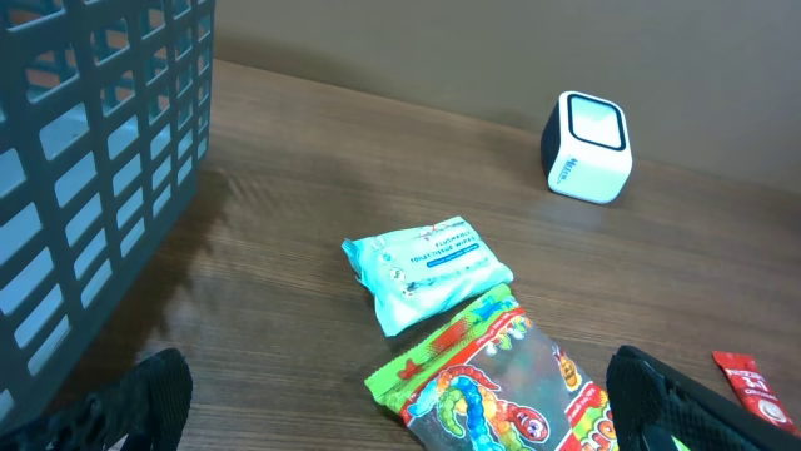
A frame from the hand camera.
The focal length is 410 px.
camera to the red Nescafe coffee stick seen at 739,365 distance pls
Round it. 33 cm
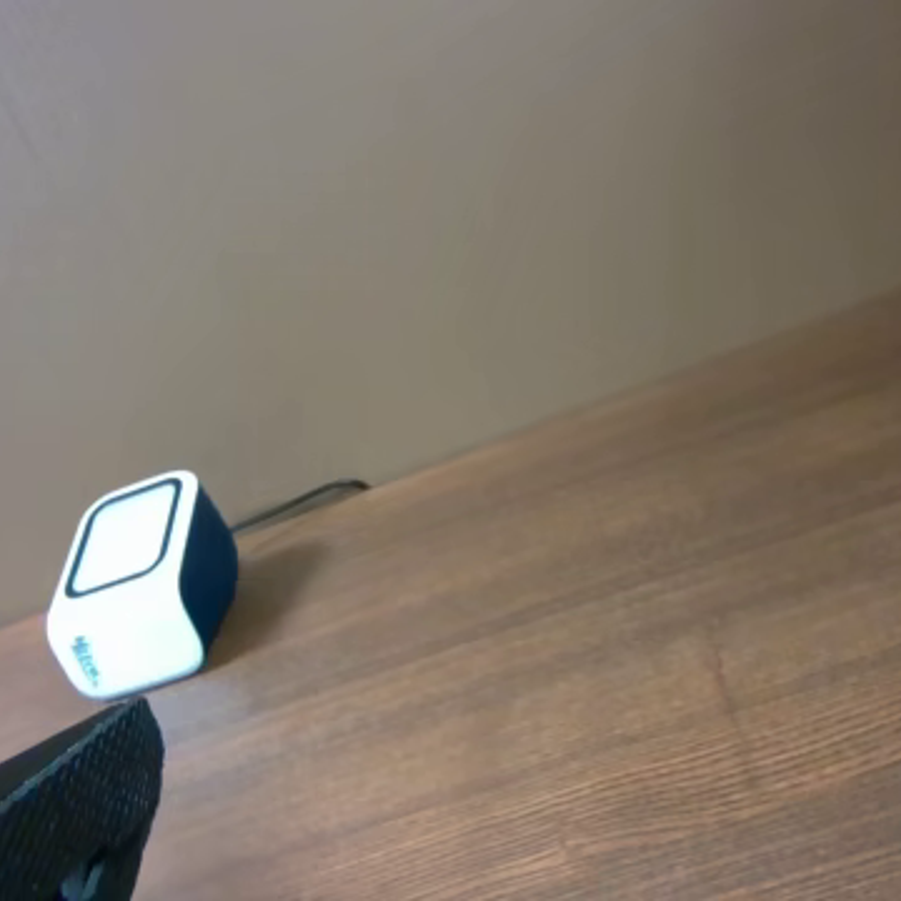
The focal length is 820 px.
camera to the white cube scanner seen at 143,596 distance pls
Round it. 47 cm
